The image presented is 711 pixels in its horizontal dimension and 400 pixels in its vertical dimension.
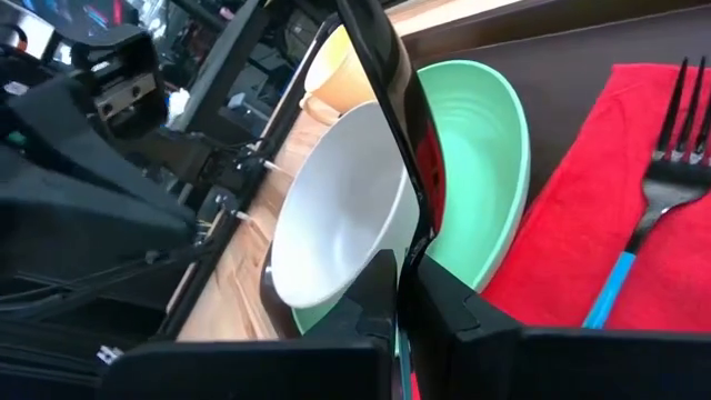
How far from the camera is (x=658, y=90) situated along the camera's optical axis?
18.3 cm

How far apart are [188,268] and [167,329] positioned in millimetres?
118

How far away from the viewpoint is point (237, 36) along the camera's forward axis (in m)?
0.87

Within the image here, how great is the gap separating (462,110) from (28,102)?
246mm

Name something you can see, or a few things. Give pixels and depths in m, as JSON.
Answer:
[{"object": "thin dark-bladed utensil", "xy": [388, 100], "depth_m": 0.069}]

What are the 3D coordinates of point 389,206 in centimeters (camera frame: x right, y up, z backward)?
(2.5, -0.5, -31.6)

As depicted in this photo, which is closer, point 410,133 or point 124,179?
point 410,133

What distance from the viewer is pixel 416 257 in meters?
0.09

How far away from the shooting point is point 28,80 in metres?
0.14

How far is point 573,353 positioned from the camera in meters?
0.03

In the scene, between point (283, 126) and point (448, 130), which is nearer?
point (448, 130)

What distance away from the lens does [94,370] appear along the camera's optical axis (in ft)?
2.01

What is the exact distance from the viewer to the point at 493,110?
0.24 meters

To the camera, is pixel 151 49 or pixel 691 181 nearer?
pixel 691 181

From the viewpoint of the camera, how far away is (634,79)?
193 millimetres

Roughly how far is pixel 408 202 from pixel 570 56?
0.17m

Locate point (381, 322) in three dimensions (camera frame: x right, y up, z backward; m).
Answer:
(0.004, -0.021, -0.062)

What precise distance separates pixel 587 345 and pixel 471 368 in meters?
0.02
